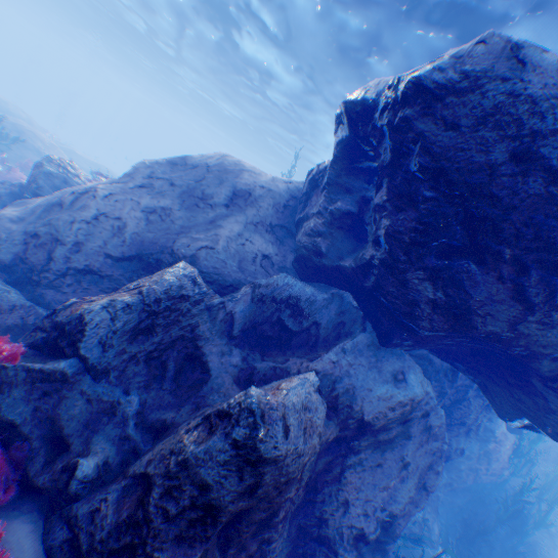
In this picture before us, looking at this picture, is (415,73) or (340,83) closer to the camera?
(415,73)

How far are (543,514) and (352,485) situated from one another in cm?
1083

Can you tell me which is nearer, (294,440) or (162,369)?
(294,440)

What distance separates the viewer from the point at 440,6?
8.94 m

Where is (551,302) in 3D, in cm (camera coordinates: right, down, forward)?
(330, 29, 380)

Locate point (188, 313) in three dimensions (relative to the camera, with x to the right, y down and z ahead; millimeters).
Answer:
(-1203, 482, 4445)

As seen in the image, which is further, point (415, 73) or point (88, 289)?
point (88, 289)

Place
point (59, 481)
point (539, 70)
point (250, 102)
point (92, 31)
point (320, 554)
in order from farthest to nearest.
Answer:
point (92, 31), point (250, 102), point (320, 554), point (539, 70), point (59, 481)

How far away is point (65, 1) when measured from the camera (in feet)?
106

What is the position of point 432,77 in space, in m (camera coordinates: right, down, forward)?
(1.74, -2.26, 3.73)

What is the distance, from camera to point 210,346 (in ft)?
15.1

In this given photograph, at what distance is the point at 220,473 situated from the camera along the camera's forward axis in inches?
115

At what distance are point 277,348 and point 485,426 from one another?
9.26 meters

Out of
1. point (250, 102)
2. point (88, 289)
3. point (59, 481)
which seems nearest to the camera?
point (59, 481)

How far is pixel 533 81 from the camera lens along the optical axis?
337cm

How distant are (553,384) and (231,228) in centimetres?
566

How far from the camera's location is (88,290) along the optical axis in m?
6.07

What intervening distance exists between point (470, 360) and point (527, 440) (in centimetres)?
986

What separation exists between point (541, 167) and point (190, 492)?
15.7 feet

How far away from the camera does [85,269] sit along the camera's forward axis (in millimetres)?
6075

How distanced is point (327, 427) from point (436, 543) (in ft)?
28.1

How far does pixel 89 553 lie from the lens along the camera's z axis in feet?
9.36

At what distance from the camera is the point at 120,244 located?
6.23m
